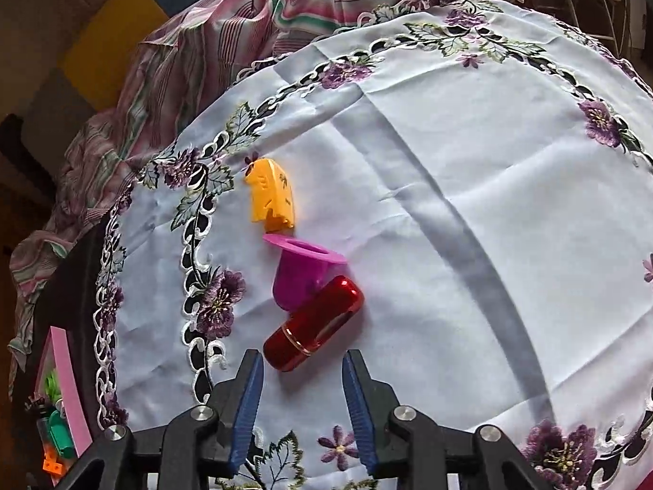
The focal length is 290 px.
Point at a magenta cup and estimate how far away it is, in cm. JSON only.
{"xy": [301, 275], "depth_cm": 18.6}
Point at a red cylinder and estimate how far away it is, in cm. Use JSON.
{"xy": [313, 323], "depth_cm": 17.6}
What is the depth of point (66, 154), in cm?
63.6
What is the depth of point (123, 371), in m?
0.27
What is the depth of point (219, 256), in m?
0.26
